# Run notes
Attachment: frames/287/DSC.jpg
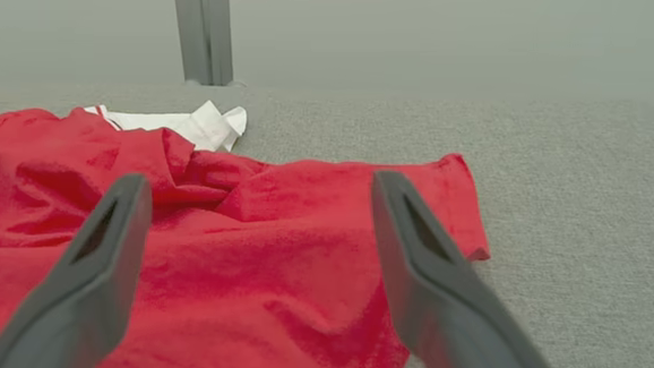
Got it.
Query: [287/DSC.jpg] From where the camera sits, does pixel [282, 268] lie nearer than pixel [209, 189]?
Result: yes
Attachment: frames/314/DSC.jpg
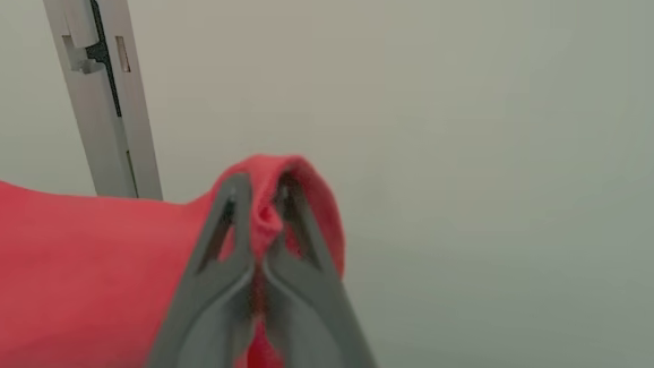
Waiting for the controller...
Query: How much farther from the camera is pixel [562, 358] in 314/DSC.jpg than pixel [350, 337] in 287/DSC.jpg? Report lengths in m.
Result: 0.398m
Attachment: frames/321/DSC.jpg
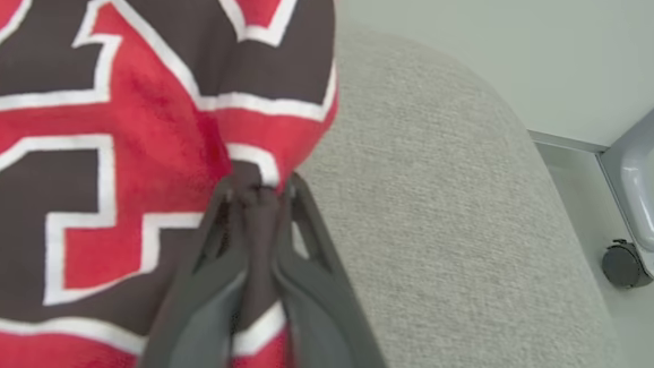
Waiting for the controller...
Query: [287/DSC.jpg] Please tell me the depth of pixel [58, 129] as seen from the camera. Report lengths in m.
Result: 0.362m
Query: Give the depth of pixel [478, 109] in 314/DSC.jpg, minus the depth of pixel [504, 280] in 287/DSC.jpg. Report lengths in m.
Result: 0.186m
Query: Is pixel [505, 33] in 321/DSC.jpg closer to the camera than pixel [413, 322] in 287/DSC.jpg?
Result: no
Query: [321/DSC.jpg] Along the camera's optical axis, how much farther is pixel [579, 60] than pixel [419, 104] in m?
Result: 0.428m
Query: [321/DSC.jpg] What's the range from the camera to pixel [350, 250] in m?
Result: 0.221m
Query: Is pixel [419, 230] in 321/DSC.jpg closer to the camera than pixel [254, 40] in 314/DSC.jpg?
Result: yes
